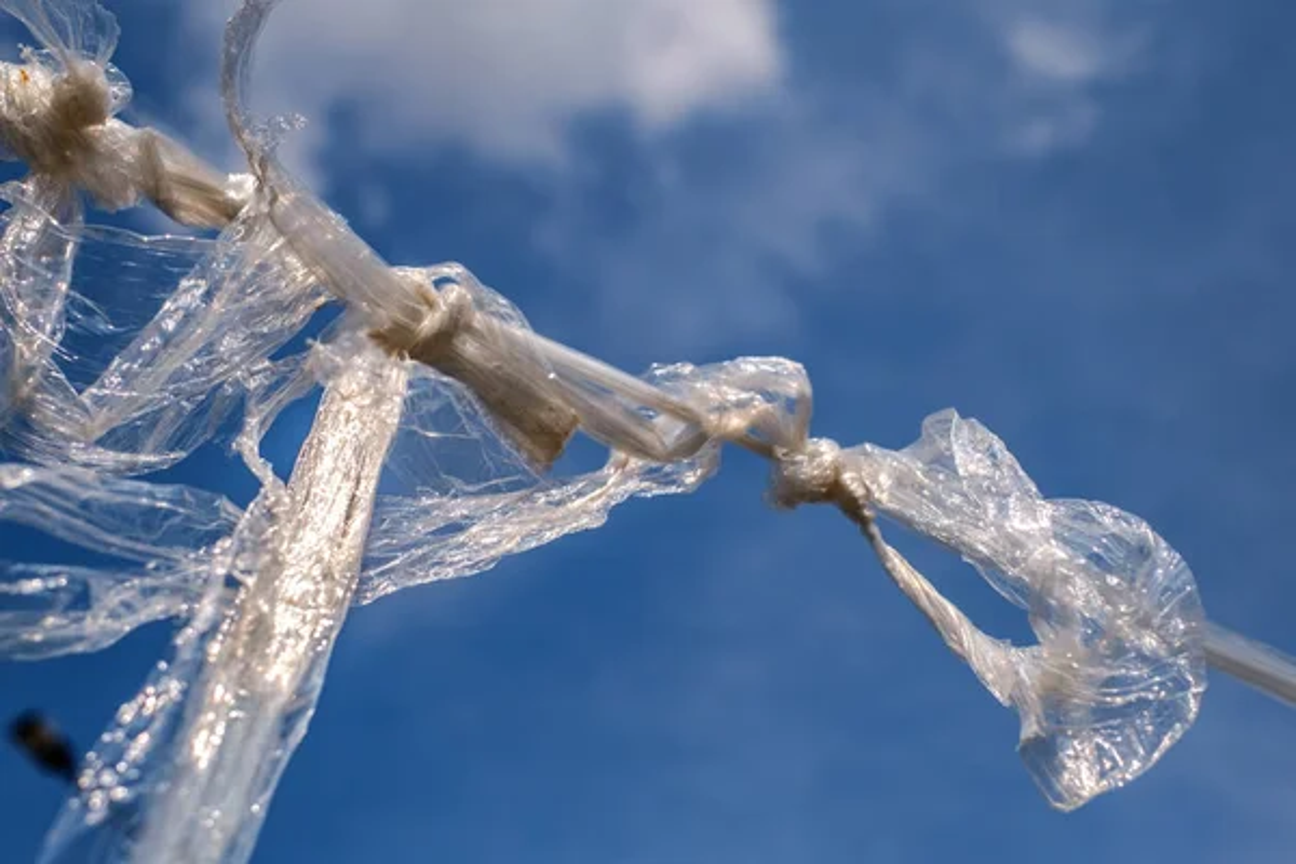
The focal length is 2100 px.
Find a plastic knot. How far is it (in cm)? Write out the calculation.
Location: (430, 325)
Edge pixels: (389, 351), (471, 294)
Apparent span = √((471 - 389)² + (351 - 294)²) = 100 px
Real span ≈ 3.4 cm
Depth = focal length · real span / apparent span = 2100 · 3.4 / 100 = 71.4 cm
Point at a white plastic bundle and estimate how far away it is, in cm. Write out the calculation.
Location: (1068, 601)
Edge pixels: (916, 441), (1167, 748)
Apparent span = √((1167 - 916)² + (748 - 441)²) = 397 px
Real span ≈ 15.0 cm
Depth = focal length · real span / apparent span = 2100 · 15.0 / 397 = 79.3 cm
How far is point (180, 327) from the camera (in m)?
0.768
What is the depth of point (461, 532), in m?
0.774
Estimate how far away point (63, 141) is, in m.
0.782
